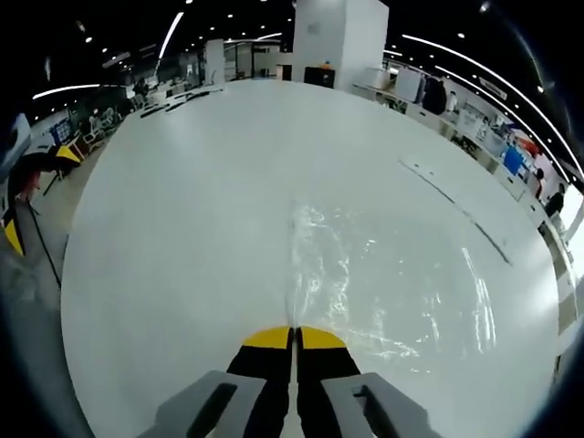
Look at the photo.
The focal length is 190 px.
Estimate depth: the spot at pixel (141, 300). Use meters. Its depth is about 0.122 m.
Along the viewing direction, how far away is the spot at pixel (321, 240), in meters? It's 0.179 m away.
From the camera's point of view, is the spot at pixel (273, 184) or the spot at pixel (253, 114) farther away? It's the spot at pixel (253, 114).
